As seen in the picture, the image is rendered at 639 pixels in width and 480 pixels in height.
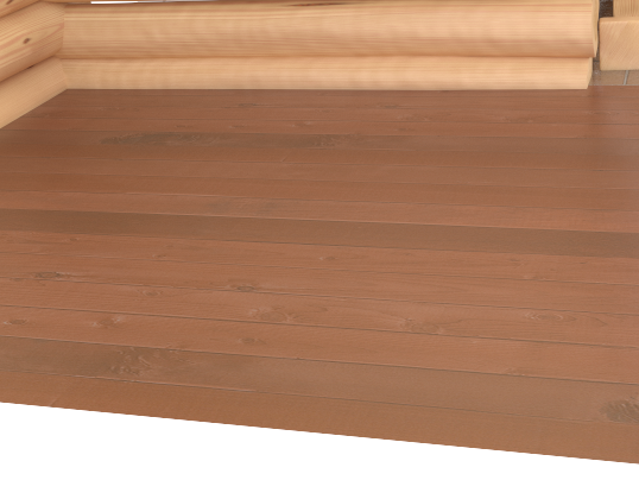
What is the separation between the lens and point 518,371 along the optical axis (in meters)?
3.09

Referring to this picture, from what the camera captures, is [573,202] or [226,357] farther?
[573,202]

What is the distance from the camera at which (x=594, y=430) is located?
2795 mm

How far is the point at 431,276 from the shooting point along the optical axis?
3.67 metres

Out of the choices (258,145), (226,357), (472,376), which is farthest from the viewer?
(258,145)

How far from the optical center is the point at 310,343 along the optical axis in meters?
3.37

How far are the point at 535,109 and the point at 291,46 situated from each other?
147 cm

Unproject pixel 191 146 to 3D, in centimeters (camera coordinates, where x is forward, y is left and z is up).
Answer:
(515, 62, 45)

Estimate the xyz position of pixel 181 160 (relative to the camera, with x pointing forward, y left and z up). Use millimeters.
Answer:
(4991, 647, 373)

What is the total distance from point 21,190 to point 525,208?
2288mm

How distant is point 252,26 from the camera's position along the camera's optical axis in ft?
19.1

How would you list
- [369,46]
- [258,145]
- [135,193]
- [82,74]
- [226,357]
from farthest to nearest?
[82,74]
[369,46]
[258,145]
[135,193]
[226,357]

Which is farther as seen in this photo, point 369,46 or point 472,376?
point 369,46

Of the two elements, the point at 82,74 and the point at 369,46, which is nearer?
the point at 369,46

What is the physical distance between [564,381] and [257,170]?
7.04 feet

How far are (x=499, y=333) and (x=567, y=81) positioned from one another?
2.42m

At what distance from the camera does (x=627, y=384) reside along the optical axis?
9.71ft

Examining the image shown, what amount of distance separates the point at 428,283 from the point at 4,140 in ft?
9.35

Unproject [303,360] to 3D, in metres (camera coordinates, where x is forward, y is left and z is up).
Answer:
(3.28, 0.05, -0.37)

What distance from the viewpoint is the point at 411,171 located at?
14.9ft

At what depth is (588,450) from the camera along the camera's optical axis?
2722mm

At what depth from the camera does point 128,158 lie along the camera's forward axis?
16.7 ft

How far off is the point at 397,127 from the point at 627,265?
1771 mm
